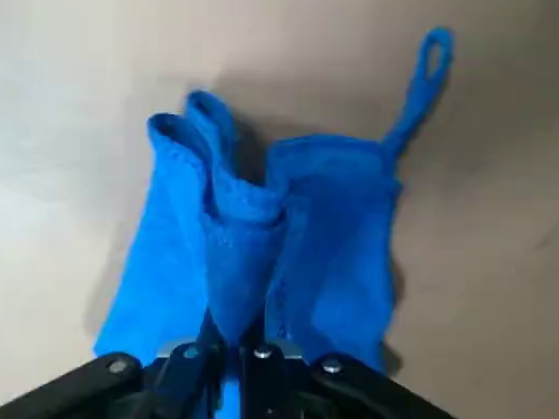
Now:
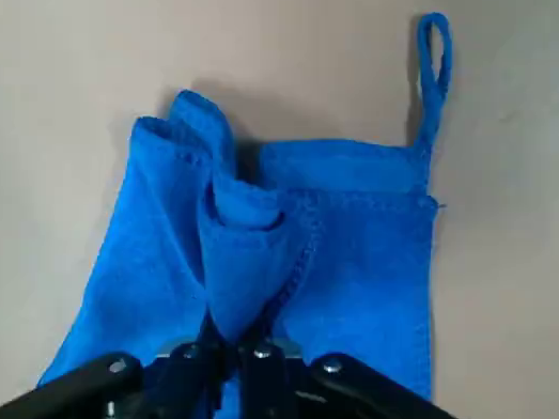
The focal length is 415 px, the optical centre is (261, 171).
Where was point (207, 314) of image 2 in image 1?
on the gripper
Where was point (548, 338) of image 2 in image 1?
out of view
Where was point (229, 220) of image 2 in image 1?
moved
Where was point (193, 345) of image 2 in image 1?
on the gripper
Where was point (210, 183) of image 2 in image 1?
moved
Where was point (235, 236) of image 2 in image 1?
moved
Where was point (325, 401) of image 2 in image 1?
on the gripper
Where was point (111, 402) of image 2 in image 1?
on the gripper
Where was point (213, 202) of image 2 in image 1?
moved
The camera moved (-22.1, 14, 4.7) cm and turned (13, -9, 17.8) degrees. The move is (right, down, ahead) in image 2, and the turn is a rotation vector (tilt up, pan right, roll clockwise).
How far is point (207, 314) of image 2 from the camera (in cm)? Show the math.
In image 1: it moves with the camera, so can't triangulate
Estimated depth ≈ 13.3 cm
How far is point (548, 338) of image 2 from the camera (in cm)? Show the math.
In image 1: out of view, so can't triangulate
Estimated depth ≈ 15.7 cm
